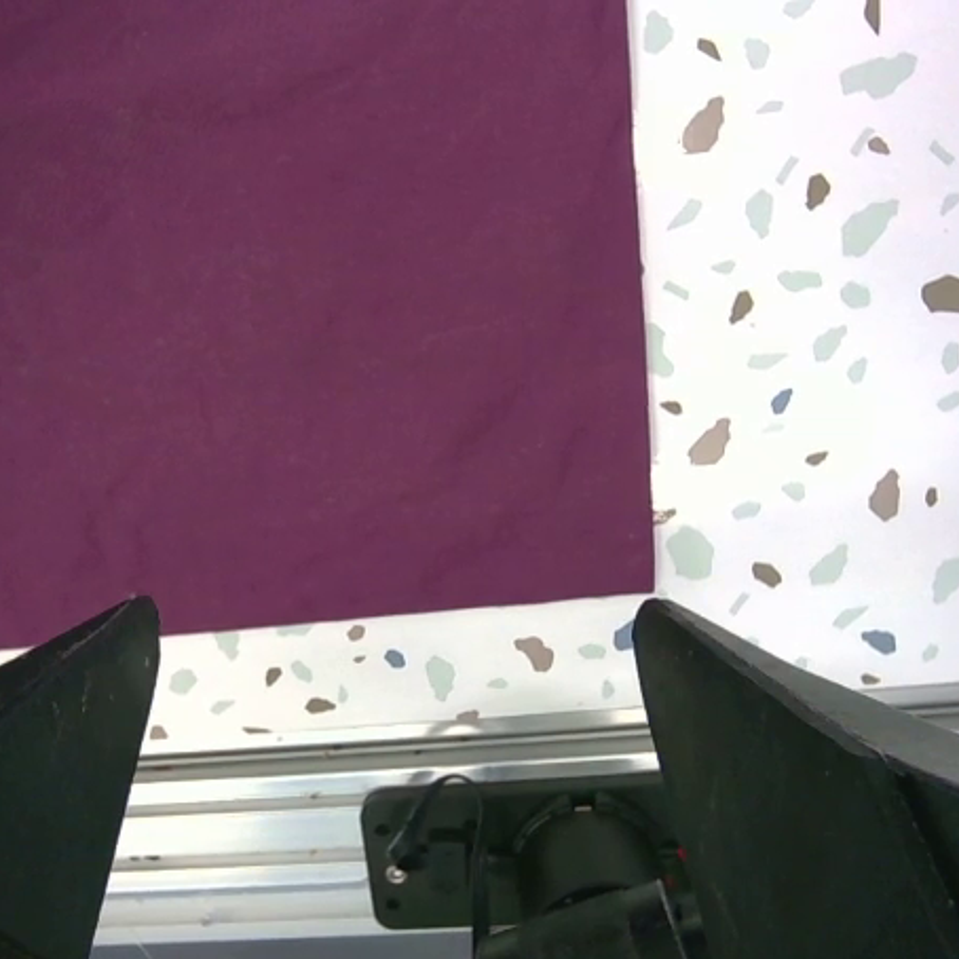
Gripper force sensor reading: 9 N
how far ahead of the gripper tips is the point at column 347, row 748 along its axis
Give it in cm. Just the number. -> 8.2
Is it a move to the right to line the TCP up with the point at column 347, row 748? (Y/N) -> N
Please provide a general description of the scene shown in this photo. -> A plain purple cloth lies flat on a white surface patterned with irregular, terrazzo-like flecks. Metal framing runs along the edge of the surface, with a black mechanical component mounted beside it. Two dark gripper fingers extend into view from the lower corners.
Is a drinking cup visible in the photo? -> No, there is none.
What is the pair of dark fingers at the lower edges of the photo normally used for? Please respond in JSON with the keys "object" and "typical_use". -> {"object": "gripper fingers", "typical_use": "grasping and holding objects"}
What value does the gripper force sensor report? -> The gripper force sensor reports 9 N.
